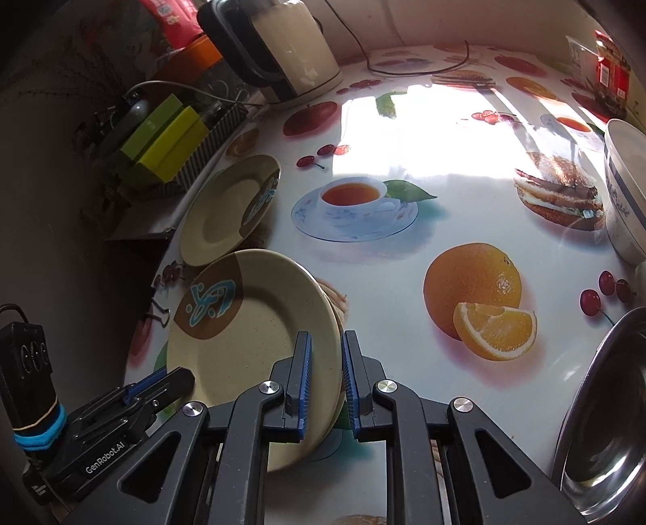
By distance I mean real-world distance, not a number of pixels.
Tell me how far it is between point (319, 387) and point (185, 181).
40.4 cm
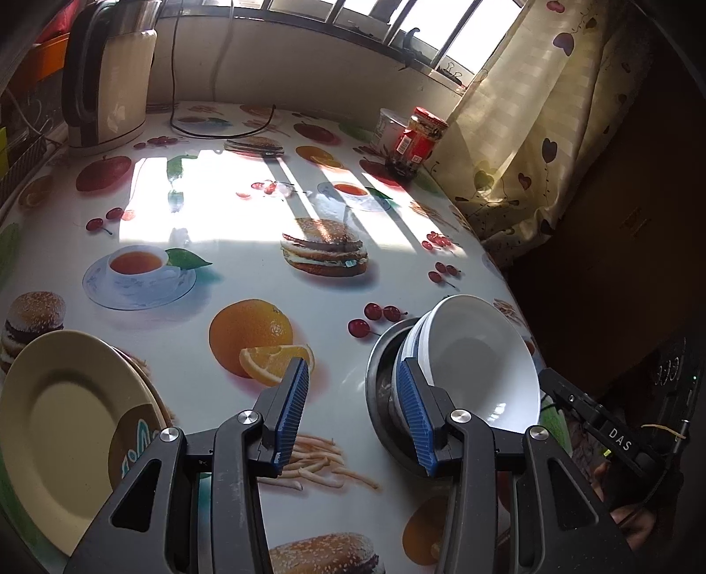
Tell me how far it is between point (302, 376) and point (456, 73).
81.8 cm
